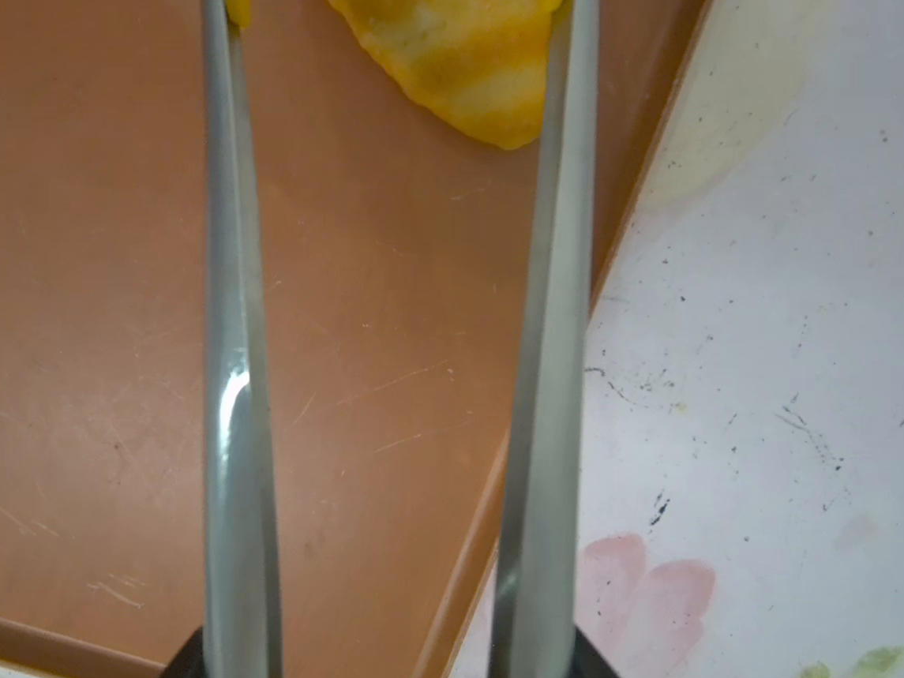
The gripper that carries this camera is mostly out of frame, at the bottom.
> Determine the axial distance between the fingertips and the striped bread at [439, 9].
11.3 cm
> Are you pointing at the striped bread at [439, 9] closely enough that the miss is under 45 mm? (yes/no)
no
